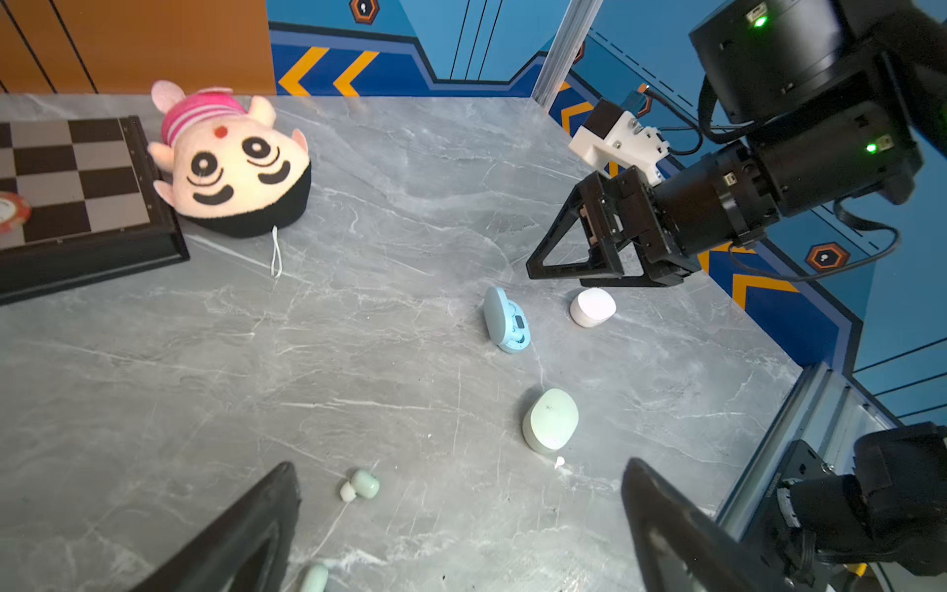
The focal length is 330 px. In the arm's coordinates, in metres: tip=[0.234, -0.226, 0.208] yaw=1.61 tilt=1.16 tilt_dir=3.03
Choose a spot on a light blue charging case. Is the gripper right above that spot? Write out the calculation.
Light blue charging case: at (508, 325)
Where the gripper would land: (371, 537)
Gap right in the picture ≈ 0.110 m
Gap up in the picture ≈ 0.170 m
Picture right, in the arm's axes = (cos(yaw), sin(yaw)) = (cos(1.61), sin(1.61)) = (-0.039, 0.999)
Picture up, in the arm's axes = (-sin(yaw), cos(yaw)) = (-0.999, -0.039)
Move = gap right × picture right + gap up × picture up = 0.110 × (-0.039, 0.999) + 0.170 × (-0.999, -0.039) = (-0.174, 0.103) m
Target = tip + move = (0.234, -0.226) + (-0.174, 0.103) = (0.060, -0.123) m
Distance to move = √((-0.174)² + 0.103²) = 0.202 m
Lined up (within 0.02 m)? 0.202 ≥ 0.02, so no
